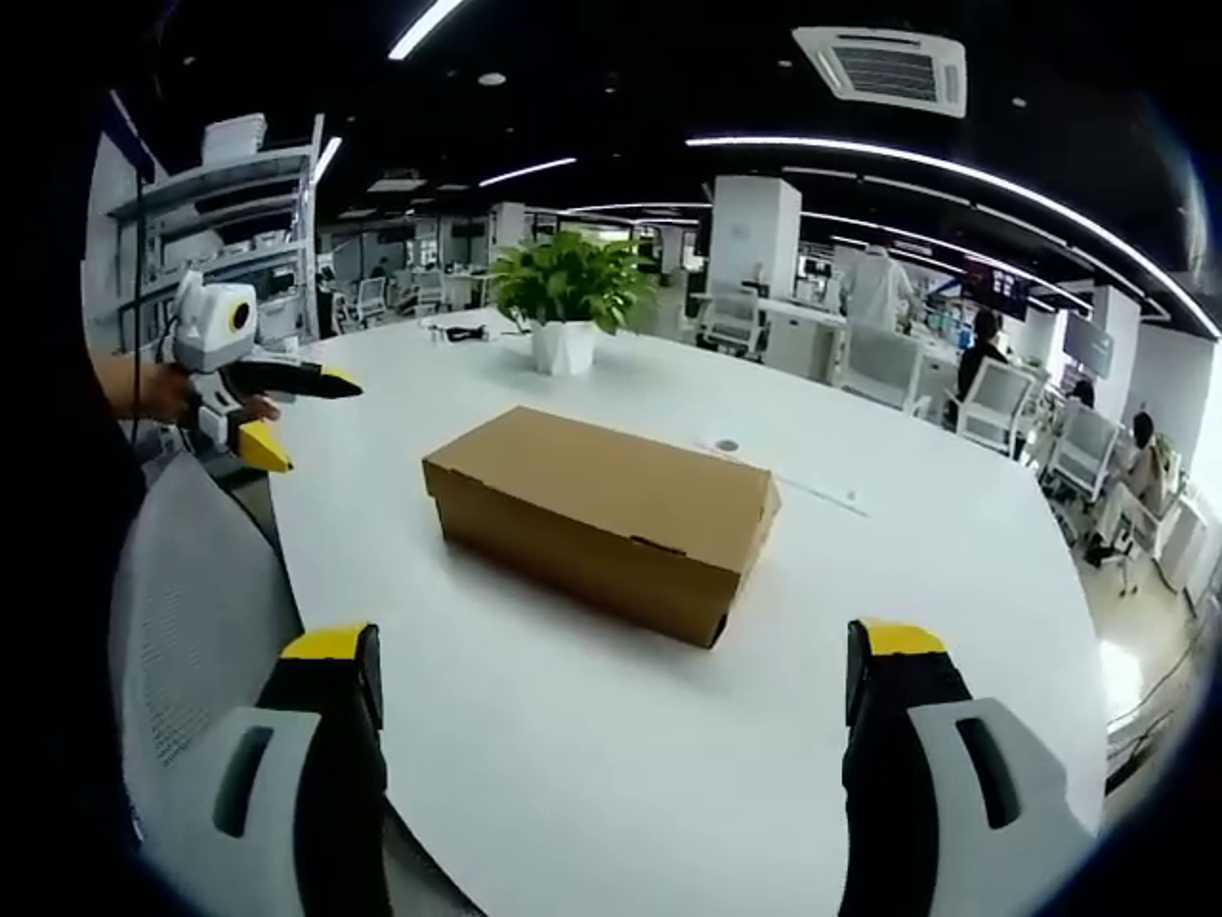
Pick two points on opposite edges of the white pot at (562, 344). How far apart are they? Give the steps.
Real size ≈ 13.4 cm
Edge pixels: (533, 348), (592, 348)
Size in the image = 592 − 533 = 59 px
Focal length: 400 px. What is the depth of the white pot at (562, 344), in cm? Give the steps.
Depth = focal length × real size ÷ size in the image = 400 × 13.4 ÷ 59 = 90.8 cm
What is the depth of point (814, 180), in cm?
421.9
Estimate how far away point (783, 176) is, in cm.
441.6
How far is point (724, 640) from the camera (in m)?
0.300
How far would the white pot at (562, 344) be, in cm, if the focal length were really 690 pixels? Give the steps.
Depth = focal length × real size ÷ size in the image = 690 × 13.4 ÷ 59 = 156.7 cm
